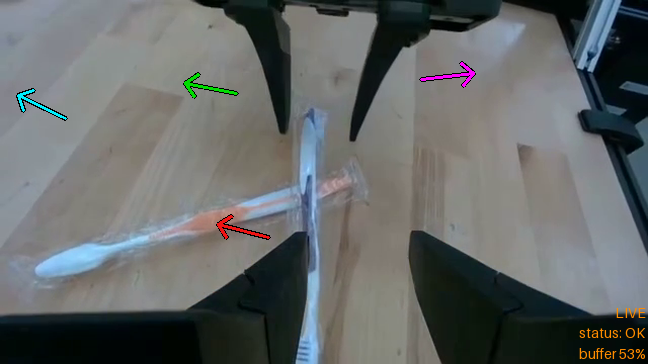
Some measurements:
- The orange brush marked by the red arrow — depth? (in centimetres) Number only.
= 20.6
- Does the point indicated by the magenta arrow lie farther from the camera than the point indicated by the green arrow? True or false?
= true
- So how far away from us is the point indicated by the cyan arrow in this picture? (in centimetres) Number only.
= 23.4
